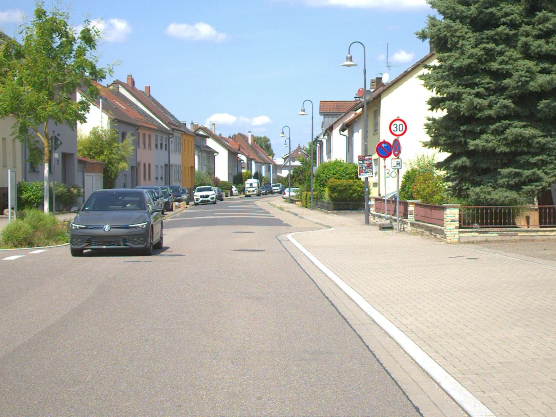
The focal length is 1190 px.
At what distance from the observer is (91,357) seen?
10710 mm

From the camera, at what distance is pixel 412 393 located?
29.3 ft

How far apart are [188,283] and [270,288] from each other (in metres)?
1.50

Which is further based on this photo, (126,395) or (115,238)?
(115,238)

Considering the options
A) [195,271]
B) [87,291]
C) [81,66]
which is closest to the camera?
[87,291]

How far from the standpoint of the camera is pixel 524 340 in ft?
37.5

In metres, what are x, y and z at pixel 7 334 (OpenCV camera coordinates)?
(-2.83, 1.31, 12.49)

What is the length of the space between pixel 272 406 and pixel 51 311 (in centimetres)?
698

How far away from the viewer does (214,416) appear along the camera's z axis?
798 cm

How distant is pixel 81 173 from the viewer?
75.2 metres

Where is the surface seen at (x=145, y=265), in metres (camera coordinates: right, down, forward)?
(-2.57, 1.09, 23.09)

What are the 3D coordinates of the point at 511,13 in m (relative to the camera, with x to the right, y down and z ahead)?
(6.00, -4.97, 30.50)

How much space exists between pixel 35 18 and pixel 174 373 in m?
27.4

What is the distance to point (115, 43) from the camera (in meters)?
35.6

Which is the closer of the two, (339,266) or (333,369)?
(333,369)

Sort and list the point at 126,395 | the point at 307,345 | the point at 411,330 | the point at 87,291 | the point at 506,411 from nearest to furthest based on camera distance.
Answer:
1. the point at 506,411
2. the point at 126,395
3. the point at 307,345
4. the point at 411,330
5. the point at 87,291

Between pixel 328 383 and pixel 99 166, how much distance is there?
235 ft

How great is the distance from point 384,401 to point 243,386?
1.20 m

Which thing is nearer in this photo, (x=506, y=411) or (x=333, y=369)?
(x=506, y=411)

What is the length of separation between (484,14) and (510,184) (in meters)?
4.49

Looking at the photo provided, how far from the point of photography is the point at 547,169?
30505 millimetres

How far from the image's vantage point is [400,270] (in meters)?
21.1

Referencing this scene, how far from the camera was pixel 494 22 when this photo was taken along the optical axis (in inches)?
1233
